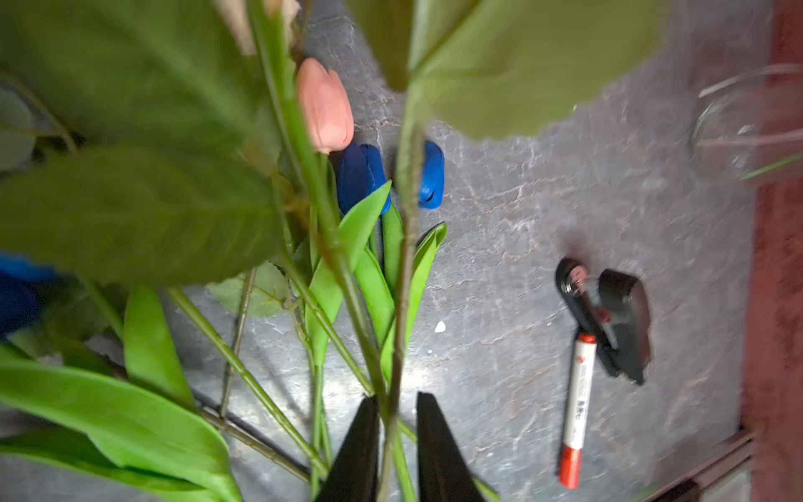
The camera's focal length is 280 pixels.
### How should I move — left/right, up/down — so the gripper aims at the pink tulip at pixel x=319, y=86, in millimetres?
43 mm left and 93 mm up

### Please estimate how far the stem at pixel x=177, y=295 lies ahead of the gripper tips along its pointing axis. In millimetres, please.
~53 mm

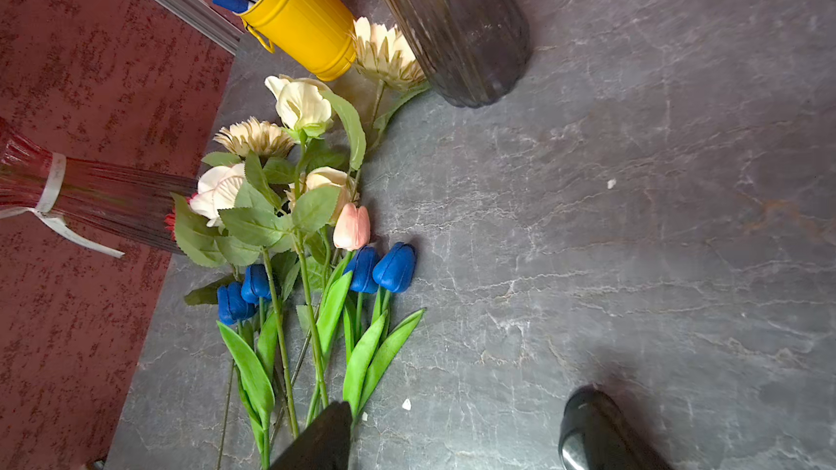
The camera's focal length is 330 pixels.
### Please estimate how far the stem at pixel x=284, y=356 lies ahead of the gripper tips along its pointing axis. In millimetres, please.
~190 mm

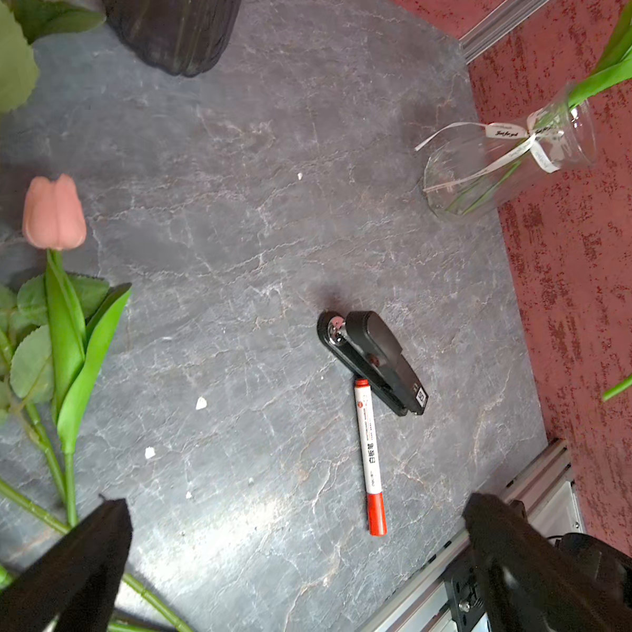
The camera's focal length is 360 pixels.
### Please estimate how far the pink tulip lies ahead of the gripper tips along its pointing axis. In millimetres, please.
~158 mm

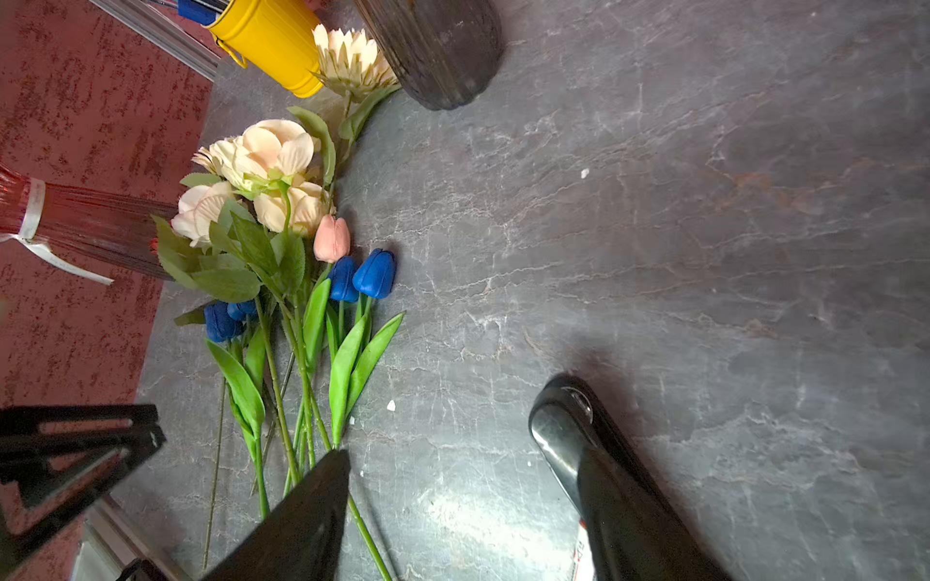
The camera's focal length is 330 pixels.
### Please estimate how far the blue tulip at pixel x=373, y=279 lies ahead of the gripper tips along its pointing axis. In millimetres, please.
~200 mm

